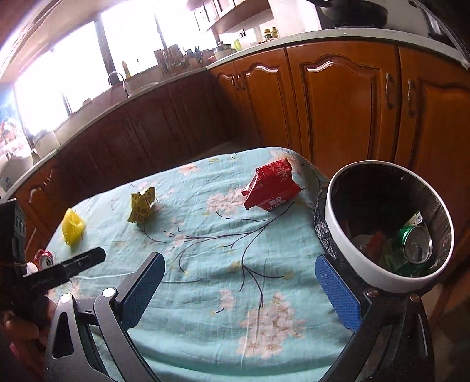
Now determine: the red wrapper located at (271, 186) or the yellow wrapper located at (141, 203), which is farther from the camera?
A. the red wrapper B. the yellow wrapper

B

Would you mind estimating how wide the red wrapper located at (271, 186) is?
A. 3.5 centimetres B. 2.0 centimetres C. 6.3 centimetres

C

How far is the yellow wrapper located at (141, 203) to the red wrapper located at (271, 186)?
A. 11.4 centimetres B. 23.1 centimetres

B

